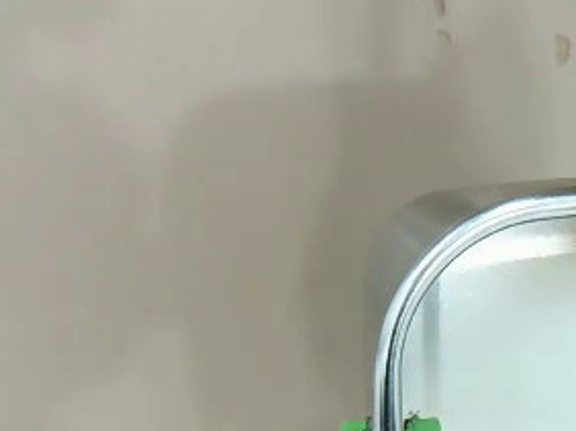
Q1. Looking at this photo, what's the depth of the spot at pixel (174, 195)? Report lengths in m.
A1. 0.293 metres

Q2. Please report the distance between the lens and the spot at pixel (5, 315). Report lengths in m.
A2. 0.295 metres

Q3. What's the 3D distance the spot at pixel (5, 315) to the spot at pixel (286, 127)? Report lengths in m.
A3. 0.140 metres

